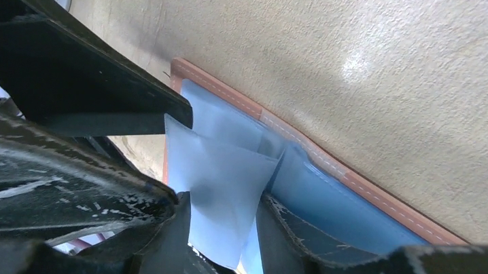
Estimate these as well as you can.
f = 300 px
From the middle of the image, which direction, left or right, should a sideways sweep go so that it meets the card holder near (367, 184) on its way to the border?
right
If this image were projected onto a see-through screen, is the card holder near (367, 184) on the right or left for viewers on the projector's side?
right
